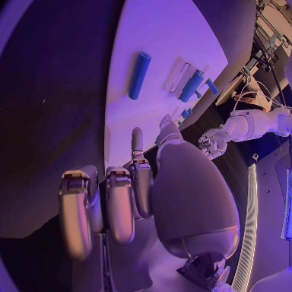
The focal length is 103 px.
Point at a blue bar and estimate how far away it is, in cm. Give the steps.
Location: (139, 75)
Edge pixels: (130, 98), (146, 53)
Size in pixels = √((146 − 130)² + (98 − 53)²) = 48 px
Real size ≈ 4.9 cm
Depth = focal length × real size / size in pixels = 103 × 4.9 / 48 = 10.5 cm
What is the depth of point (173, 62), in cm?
13.4
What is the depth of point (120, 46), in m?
0.073
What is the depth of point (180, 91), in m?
0.190
